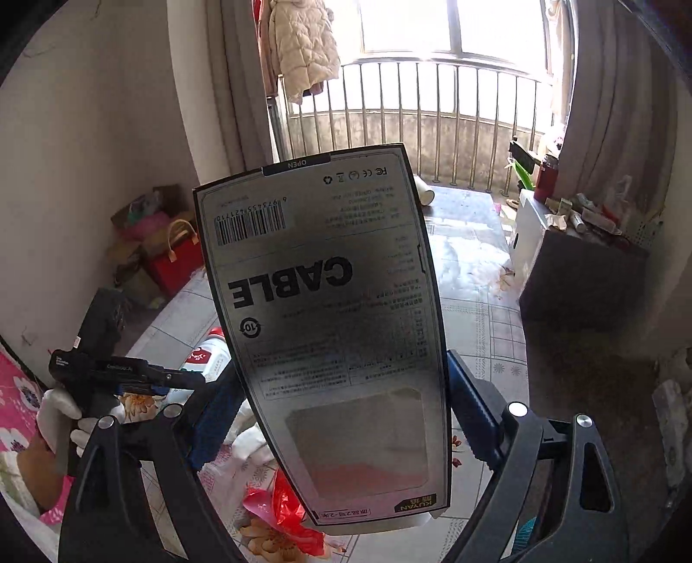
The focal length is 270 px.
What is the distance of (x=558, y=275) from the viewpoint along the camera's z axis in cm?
70.7

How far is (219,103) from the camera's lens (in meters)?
0.940

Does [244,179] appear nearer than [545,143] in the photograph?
Yes

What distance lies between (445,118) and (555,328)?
1656 millimetres

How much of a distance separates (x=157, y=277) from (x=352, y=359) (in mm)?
1321

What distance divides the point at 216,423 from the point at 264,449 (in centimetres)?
20.8

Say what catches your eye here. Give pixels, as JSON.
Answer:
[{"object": "flat CABLE box", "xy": [328, 325]}]

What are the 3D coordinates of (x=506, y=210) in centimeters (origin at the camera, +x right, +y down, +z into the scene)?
(113.7, -53.7, 155.4)

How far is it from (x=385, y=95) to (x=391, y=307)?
7.204ft

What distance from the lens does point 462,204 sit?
716mm

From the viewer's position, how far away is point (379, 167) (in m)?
0.081

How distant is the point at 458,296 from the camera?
37.8 centimetres

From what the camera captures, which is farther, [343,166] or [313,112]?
[313,112]

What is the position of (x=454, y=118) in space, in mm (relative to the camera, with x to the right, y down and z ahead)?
(832, -1272, 1587)

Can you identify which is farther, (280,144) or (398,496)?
(280,144)

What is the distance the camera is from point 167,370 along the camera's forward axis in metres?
0.205

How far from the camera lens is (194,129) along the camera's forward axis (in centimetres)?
89.6

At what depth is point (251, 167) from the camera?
1.217m
